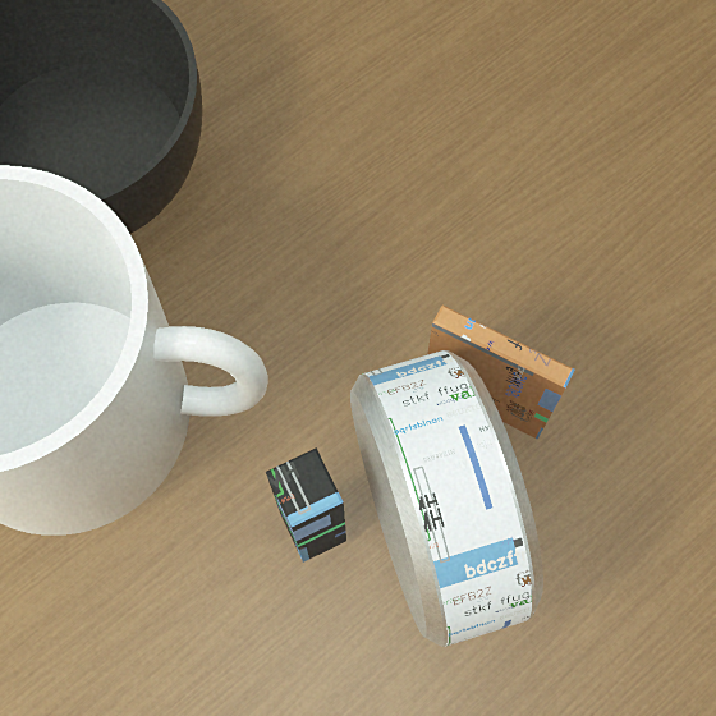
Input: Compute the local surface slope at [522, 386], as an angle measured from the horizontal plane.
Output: 90°.
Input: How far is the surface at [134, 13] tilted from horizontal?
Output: 85°.
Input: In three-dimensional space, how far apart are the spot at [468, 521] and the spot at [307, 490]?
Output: 0.051 m.
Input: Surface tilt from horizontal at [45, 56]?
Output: 66°.
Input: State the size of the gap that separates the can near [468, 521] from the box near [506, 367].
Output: 0.005 m.
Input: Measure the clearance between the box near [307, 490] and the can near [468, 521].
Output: 0.012 m.
